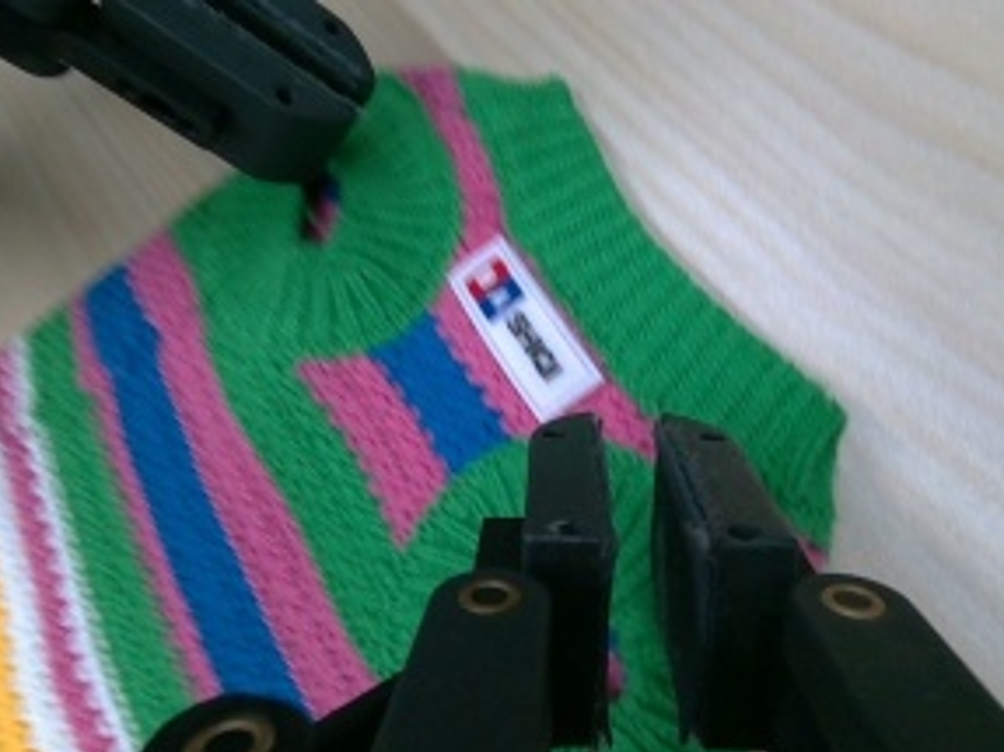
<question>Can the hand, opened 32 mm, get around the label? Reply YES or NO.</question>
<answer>YES</answer>
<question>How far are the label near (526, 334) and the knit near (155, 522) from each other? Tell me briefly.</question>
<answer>Around 87 mm.</answer>
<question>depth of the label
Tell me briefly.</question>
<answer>I'd say 145 mm.</answer>
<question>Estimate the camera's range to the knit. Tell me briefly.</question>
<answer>That's 157 mm.</answer>
